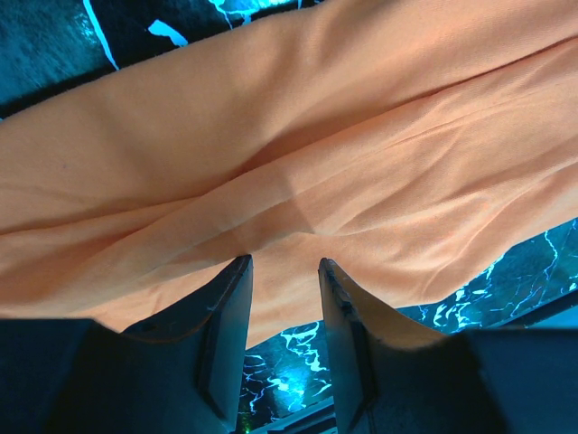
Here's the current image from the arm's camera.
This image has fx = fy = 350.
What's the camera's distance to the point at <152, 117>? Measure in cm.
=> Close to 10.8 cm.
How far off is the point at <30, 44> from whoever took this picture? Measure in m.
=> 0.095 m from the camera.
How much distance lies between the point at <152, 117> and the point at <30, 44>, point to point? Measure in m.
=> Just about 0.035 m.
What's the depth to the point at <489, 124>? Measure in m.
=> I'd estimate 0.147 m.
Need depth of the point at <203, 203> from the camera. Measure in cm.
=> Estimated at 12.9 cm.
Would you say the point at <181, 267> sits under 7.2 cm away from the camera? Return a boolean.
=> false
